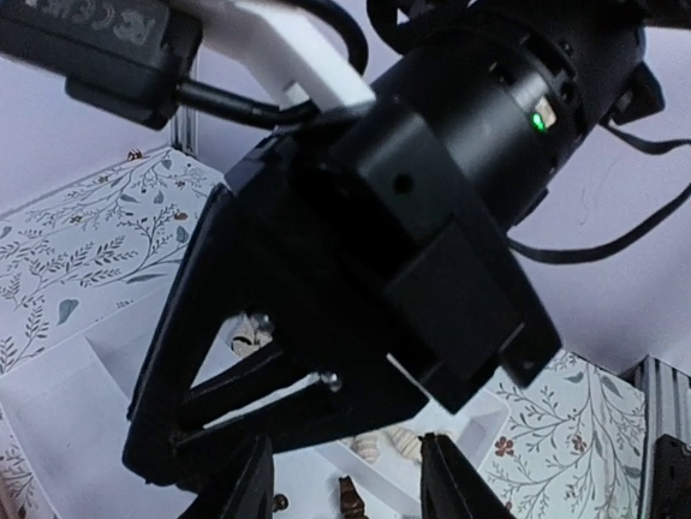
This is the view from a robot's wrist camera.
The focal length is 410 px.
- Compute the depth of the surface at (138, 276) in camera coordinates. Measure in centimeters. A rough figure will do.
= 35
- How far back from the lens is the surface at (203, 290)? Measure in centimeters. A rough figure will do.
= 8
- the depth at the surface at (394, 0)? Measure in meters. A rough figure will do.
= 0.11
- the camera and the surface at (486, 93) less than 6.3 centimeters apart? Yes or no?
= No
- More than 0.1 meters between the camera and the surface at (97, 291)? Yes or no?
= Yes
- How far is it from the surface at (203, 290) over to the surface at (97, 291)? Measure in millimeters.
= 319
